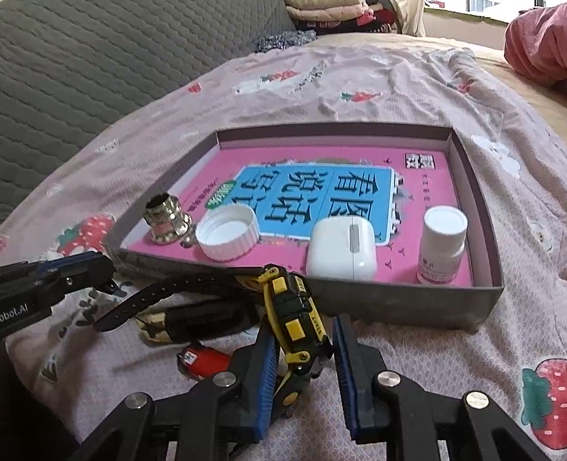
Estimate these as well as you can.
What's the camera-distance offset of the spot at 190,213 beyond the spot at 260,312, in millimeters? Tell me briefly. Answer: 100 mm.
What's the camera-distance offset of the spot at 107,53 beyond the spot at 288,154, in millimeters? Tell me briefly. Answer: 282 mm.
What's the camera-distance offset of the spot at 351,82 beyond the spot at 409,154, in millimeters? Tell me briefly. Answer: 246 mm.
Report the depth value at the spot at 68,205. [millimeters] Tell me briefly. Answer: Around 368 mm.
